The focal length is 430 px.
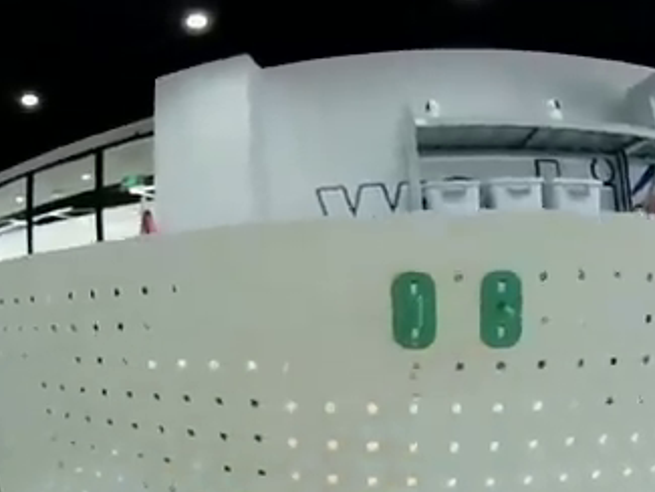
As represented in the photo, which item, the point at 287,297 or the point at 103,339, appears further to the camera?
the point at 103,339

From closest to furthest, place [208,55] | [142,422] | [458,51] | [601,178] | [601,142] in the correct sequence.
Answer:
[142,422] < [601,142] < [601,178] < [458,51] < [208,55]

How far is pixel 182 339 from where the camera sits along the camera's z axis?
10.64 inches

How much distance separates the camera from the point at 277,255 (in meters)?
0.258

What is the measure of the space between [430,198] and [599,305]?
195.7 cm

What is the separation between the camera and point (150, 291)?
0.905 feet

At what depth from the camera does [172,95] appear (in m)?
2.714

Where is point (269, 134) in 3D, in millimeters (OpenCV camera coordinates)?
(-387, -779, 2852)

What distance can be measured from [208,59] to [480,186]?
2.201m

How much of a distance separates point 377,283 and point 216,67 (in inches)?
111.65

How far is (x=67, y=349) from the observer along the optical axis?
29.3cm

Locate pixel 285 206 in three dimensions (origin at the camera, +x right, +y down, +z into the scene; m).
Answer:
(-0.273, -0.260, 2.782)

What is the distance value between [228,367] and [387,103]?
2713 mm

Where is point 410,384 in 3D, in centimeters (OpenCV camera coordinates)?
(5.0, 8.0, 24.0)

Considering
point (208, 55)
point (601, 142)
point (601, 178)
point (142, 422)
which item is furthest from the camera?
point (208, 55)

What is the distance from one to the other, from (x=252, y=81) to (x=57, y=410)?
2752 millimetres

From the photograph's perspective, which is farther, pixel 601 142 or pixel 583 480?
pixel 601 142

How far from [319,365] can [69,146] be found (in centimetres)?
445.1

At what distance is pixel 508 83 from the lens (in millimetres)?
2596

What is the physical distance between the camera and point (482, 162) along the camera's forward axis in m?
2.546

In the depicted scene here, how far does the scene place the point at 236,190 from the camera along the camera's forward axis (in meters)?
2.563

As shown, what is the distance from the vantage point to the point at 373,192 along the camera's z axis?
2677mm

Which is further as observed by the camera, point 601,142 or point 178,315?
point 601,142
